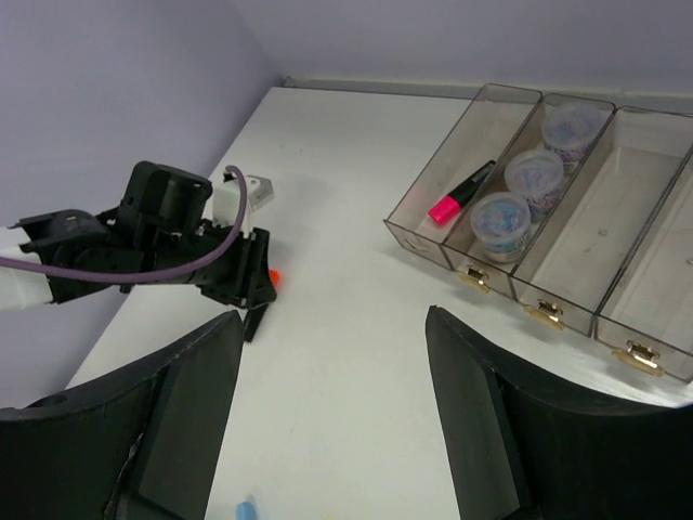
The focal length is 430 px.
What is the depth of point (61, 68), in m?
0.60
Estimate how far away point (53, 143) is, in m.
0.62
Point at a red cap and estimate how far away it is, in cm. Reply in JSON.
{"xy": [446, 208], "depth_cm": 52.3}
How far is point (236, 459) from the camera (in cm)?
50.3
